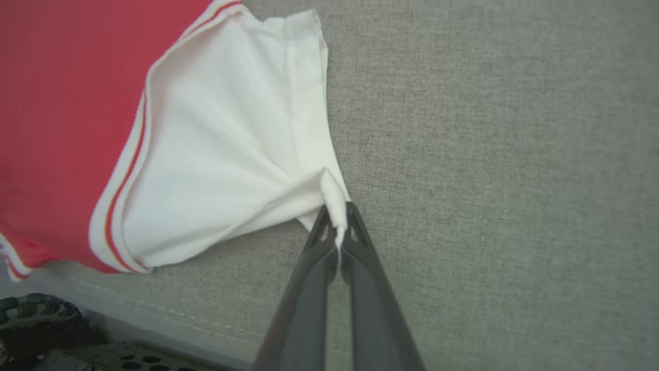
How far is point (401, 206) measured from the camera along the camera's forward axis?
0.124 meters

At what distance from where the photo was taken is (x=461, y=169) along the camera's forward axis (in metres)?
0.122

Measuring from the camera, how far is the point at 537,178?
0.118m

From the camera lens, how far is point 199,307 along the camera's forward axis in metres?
0.139

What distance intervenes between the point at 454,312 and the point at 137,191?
176 mm

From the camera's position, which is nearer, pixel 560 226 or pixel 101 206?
pixel 560 226

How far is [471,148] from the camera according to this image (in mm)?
122

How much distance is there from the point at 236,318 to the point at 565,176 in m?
0.181

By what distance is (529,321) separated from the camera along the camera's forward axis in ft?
0.374

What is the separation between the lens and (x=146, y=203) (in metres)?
0.135

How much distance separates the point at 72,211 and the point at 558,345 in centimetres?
26.3

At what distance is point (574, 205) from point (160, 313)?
0.729 ft

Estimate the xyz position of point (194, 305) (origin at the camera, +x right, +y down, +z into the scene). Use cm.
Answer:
(-7.5, 6.7, 13.9)

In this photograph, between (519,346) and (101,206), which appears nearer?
(519,346)

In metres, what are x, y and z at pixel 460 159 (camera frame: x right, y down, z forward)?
(0.064, -0.012, 0.123)

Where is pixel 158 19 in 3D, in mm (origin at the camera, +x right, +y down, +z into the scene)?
(-102, -98, 146)

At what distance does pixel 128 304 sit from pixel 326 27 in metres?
0.194

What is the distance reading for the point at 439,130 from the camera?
0.125 metres

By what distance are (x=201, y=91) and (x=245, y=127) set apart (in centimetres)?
3.3

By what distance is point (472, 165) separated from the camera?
122 millimetres
